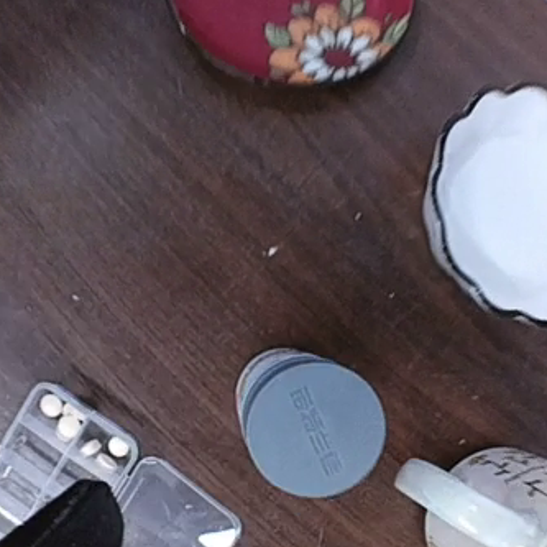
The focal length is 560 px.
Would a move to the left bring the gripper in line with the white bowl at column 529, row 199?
no
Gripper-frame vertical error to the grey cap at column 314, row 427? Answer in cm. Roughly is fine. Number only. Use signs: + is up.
-6
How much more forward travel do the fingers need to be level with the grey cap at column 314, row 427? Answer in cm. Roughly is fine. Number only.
8
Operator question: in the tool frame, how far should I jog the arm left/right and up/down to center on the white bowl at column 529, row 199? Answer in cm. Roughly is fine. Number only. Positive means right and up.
(12, -4)
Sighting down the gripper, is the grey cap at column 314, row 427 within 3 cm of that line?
no
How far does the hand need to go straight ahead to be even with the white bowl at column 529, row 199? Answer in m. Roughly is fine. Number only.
0.25
